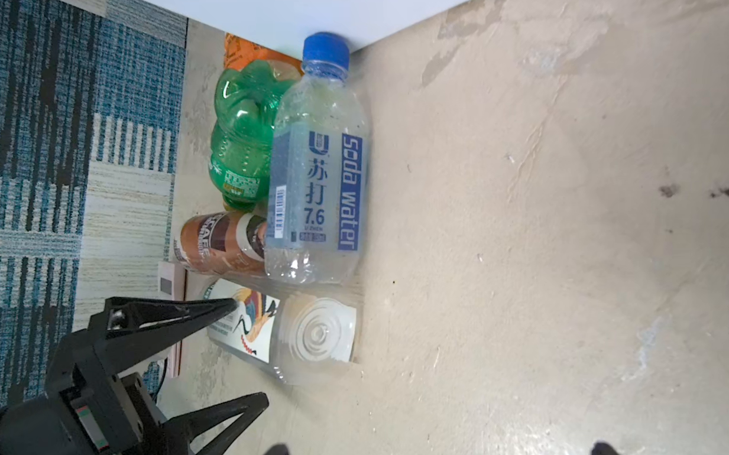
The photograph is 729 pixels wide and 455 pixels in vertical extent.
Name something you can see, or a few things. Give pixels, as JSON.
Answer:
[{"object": "clear square bottle", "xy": [308, 337]}]

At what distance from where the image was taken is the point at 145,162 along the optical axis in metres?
0.76

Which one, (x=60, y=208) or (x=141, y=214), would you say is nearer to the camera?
(x=60, y=208)

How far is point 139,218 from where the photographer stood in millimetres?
751

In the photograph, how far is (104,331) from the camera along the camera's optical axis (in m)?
0.27

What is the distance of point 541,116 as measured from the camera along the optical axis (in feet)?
0.62

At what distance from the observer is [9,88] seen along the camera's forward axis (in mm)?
662

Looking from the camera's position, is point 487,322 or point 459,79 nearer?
point 487,322

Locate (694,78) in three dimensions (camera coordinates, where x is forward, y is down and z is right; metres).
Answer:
(0.137, -0.055, 0.130)

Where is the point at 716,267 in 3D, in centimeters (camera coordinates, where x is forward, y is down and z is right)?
(12.6, 1.4, 13.0)

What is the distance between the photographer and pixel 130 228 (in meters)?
0.74

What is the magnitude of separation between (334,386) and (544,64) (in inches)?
9.99

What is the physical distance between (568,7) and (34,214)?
2.483 feet

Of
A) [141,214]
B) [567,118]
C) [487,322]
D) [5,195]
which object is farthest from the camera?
[141,214]

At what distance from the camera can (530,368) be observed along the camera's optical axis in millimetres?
183

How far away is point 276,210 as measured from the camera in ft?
0.94

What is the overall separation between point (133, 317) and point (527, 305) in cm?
25.5

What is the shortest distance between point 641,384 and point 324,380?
9.31 inches
